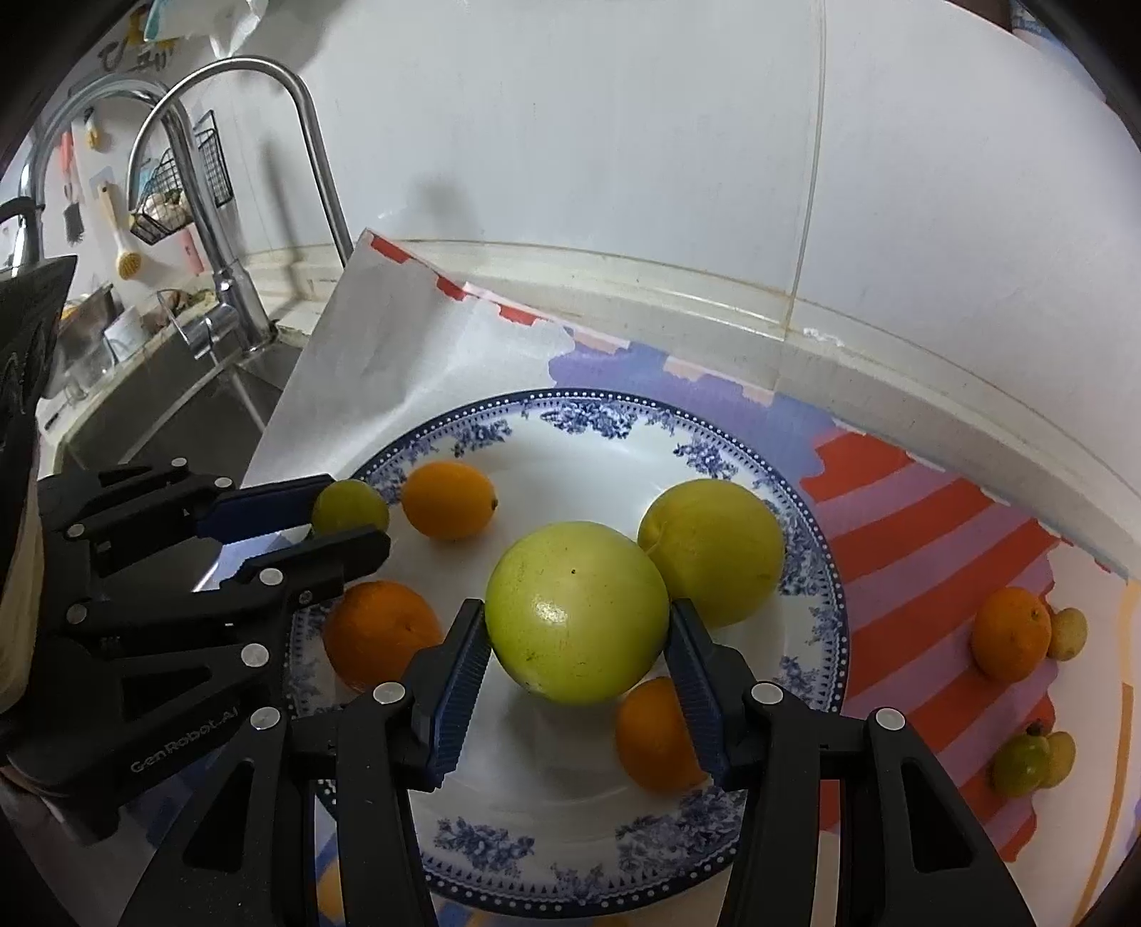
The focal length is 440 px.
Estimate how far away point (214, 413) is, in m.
0.317
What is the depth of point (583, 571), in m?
0.099
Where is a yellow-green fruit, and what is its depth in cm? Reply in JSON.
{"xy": [714, 542], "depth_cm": 12.3}
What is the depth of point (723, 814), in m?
0.099
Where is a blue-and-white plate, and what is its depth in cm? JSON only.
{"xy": [540, 825], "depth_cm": 10.4}
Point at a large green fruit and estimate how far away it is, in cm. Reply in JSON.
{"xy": [576, 612], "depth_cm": 9.5}
